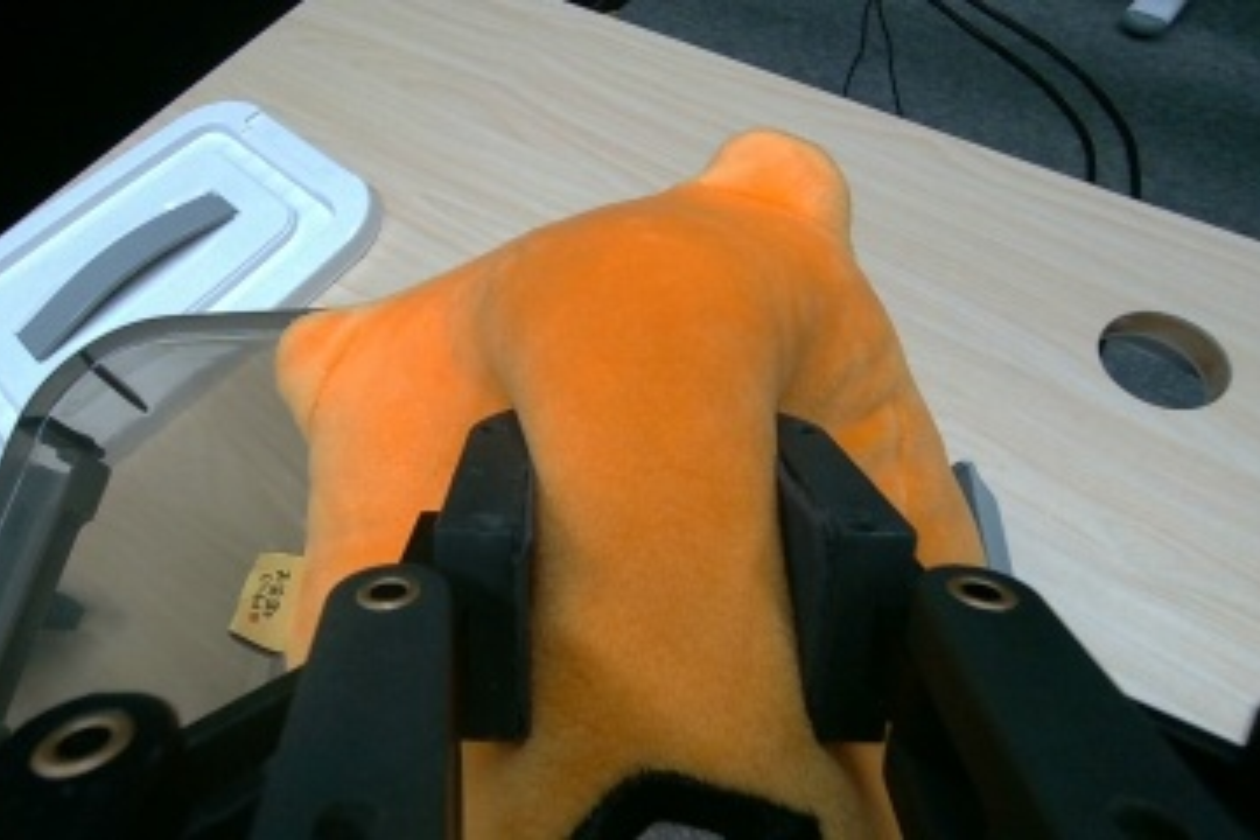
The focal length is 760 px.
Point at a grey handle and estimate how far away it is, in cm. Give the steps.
Location: (204, 215)
Edges: (23, 342), (215, 197)
Span in pixels = sqrt((215 - 23)^2 + (342 - 197)^2) = 241 px
Actual span: about 12.3 cm
Depth = focal length * actual span / span in pixels = 760 * 12.3 / 241 = 38.8 cm
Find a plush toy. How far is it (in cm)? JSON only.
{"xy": [673, 320], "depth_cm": 9.3}
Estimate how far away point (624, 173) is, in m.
0.408
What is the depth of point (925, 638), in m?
0.067
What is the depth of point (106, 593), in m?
0.320
